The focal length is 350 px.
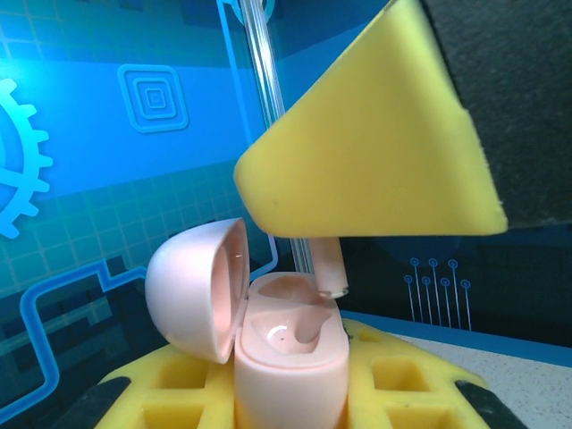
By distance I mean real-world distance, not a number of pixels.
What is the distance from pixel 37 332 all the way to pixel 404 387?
0.552 meters

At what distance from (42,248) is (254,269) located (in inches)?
15.79

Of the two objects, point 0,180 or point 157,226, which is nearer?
point 0,180

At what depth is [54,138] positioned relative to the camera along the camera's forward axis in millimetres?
493

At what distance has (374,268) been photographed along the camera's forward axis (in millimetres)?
765

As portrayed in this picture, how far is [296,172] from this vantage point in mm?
55

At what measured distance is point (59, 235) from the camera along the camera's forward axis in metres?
0.493

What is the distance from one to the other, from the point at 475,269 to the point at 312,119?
2.226 feet

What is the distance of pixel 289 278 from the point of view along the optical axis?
87 mm

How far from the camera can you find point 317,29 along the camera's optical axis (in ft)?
2.284

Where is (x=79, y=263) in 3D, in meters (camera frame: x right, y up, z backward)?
(-0.305, -0.073, -0.510)

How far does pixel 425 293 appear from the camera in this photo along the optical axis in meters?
0.701

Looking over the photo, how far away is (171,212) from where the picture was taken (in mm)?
625

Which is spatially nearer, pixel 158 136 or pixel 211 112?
pixel 158 136

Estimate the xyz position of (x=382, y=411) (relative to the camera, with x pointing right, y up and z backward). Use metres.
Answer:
(0.015, -0.030, -0.053)

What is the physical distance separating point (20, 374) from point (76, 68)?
0.436m

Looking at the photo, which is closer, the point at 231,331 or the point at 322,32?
the point at 231,331

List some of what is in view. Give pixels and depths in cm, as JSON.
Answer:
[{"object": "pinkish earbud", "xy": [328, 269], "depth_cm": 7.5}, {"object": "pink round case", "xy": [288, 370], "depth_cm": 5.2}, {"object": "lid", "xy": [192, 286], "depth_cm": 5.5}]
